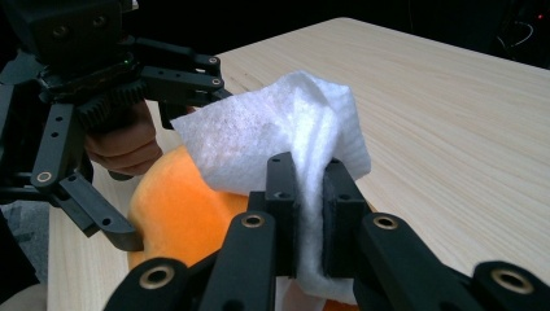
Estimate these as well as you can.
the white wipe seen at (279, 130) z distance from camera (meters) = 0.106
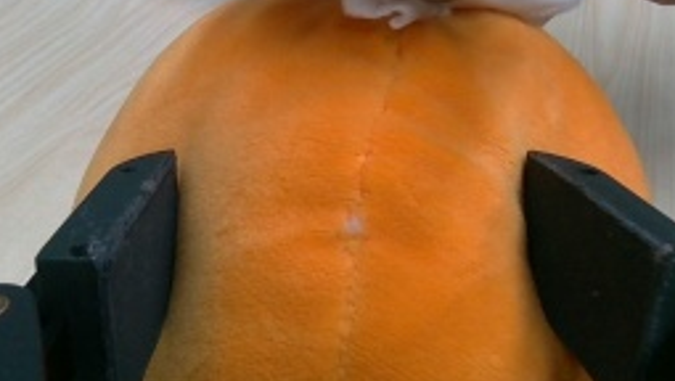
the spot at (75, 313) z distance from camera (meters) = 0.066
